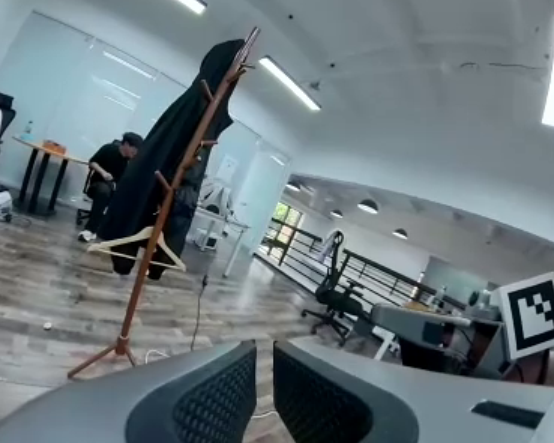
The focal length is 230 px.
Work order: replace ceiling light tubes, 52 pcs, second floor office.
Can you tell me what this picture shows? It shows a tilted view of an office with a wooden floor, where dark clothing hangs on a wooden stand, a person in black sits at the left, and there are desks and office chairs near a dark railing.
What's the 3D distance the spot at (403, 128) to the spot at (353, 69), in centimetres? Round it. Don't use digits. one hundred forty-one centimetres
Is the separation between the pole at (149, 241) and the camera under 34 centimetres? no
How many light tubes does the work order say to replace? The work order says to replace 52 light tubes.
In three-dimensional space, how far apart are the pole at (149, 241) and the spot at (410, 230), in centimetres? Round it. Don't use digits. five hundred thirty-seven centimetres
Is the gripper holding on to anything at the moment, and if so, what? No, there is nothing between the gripper's fingers.
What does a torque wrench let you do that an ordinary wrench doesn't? It lets you tighten a bolt or nut to a specific torque.
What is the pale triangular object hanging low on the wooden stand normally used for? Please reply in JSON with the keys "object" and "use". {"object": "clothes hanger", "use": "hanging up clothes"}
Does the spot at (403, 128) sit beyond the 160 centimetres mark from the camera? yes
